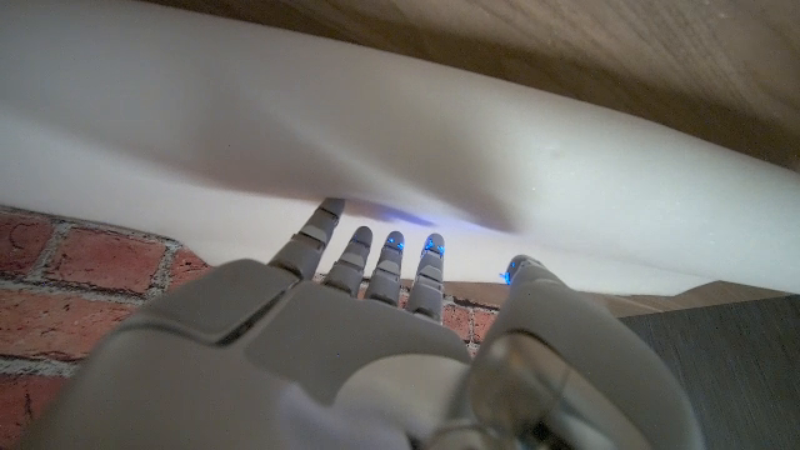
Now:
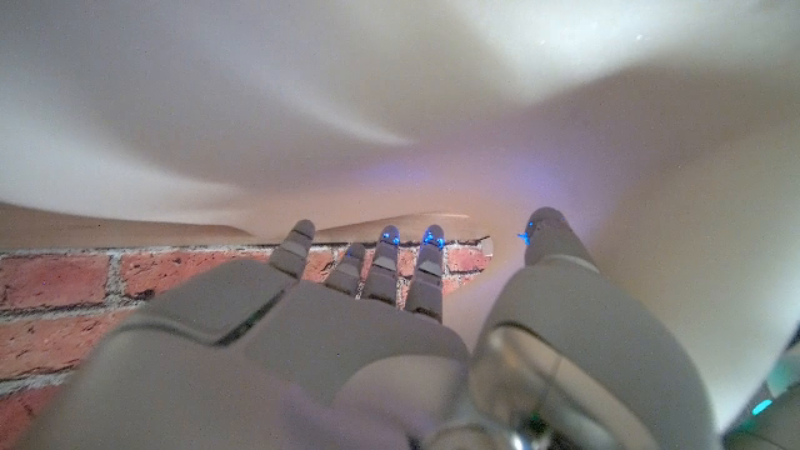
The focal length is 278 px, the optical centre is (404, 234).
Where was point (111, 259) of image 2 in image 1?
[167, 250]
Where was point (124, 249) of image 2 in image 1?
[182, 243]
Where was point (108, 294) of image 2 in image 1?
[151, 286]
